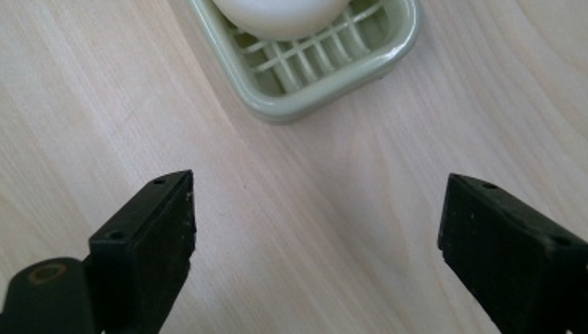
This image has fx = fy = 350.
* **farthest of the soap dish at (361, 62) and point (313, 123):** point (313, 123)
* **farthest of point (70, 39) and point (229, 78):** point (70, 39)
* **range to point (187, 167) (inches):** 7.1
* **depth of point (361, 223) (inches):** 7.2
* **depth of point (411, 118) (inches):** 7.1
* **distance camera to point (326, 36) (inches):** 6.5
